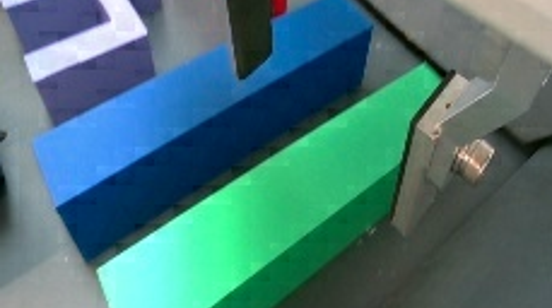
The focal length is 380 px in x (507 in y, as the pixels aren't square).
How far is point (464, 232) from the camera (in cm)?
20.7
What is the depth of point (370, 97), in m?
0.21
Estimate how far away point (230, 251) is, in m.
0.16
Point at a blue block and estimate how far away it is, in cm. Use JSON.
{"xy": [119, 164], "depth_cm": 17.8}
